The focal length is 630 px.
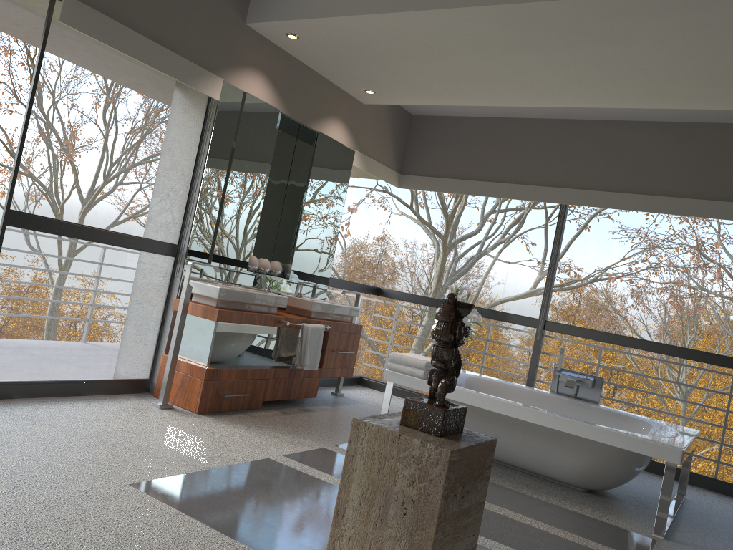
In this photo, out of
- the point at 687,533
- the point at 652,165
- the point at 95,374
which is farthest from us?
the point at 95,374

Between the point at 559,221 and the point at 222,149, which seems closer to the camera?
the point at 222,149

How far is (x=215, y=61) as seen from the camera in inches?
178

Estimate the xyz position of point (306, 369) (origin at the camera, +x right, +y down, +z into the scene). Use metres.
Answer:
(-0.48, 0.80, 5.02)

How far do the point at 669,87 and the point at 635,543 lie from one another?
115 inches

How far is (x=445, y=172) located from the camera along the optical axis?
664cm

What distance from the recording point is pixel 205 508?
8.77ft

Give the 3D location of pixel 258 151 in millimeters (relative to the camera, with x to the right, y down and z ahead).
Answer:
(-848, -916, 4966)

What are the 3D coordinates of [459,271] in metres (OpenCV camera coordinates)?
(3.16, 0.08, 21.47)

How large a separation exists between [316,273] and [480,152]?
2.13 m

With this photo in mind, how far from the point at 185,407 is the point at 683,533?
10.5 ft

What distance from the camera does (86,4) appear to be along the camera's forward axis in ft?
12.0

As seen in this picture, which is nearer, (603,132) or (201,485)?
(201,485)

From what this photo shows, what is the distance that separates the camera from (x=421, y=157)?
682 centimetres

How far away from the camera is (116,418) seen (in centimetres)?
374

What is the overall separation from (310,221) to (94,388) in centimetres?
231

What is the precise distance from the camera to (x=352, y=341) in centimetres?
570

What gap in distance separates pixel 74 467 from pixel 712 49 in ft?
13.2

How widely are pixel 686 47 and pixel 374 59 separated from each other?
7.19ft

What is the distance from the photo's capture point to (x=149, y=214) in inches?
317

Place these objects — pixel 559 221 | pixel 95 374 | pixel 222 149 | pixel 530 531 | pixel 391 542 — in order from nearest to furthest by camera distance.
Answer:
pixel 391 542
pixel 530 531
pixel 222 149
pixel 559 221
pixel 95 374

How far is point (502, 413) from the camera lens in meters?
4.09

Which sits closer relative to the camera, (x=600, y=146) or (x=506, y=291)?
(x=600, y=146)
